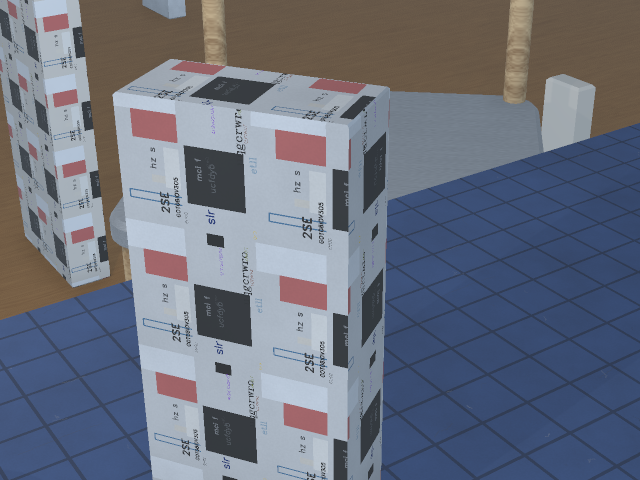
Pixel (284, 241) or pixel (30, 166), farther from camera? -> pixel (30, 166)
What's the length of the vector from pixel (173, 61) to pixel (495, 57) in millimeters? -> 2637 millimetres
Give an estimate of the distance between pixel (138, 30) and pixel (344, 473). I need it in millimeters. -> 2932 millimetres
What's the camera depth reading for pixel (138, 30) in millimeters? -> 3194 millimetres
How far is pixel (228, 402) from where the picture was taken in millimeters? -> 411 millimetres
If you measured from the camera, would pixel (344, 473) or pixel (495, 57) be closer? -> pixel (344, 473)
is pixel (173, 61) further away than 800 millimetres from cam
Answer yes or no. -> no
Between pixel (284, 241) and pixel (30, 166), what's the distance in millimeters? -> 1578 millimetres
